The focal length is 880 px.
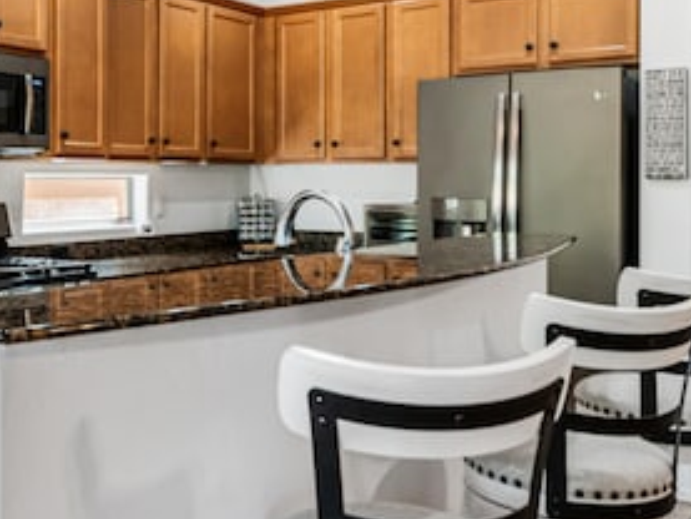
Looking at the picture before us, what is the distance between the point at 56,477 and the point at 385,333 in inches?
38.6

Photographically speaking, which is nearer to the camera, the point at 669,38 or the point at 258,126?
the point at 669,38

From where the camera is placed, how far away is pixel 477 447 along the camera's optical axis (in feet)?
3.88

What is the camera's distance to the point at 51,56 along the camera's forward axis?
3810mm

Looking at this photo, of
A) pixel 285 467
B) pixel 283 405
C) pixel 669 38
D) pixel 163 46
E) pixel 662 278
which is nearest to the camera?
pixel 283 405

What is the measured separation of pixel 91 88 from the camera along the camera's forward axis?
160 inches

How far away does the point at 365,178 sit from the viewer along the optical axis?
5.40 meters

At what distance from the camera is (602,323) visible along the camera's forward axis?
1727 millimetres

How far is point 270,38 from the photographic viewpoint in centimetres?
539

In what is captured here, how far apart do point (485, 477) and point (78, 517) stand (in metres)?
0.89

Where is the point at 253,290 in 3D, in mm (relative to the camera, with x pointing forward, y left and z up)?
(1622, 174, -57)

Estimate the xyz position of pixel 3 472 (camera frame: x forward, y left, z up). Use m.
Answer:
(1.18, 0.47, -0.30)

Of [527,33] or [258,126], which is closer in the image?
[527,33]

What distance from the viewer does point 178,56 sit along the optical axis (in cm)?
478

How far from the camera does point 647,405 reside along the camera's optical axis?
1.97 metres

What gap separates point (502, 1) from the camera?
4.65m

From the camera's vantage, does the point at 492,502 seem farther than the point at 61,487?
Yes

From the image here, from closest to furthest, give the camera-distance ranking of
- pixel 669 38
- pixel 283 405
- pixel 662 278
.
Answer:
pixel 283 405
pixel 662 278
pixel 669 38

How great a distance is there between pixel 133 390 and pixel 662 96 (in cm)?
316

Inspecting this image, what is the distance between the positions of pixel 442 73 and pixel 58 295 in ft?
12.0

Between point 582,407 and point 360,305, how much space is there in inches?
25.6

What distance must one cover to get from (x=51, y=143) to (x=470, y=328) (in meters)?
2.30

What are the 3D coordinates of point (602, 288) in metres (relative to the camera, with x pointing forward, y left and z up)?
(3.99, -1.09, -0.12)
